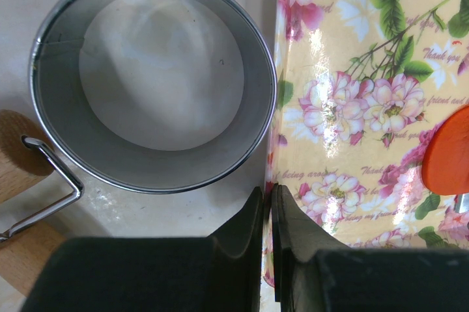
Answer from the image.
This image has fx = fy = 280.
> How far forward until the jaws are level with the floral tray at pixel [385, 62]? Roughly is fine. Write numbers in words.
five centimetres
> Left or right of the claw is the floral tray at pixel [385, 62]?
right
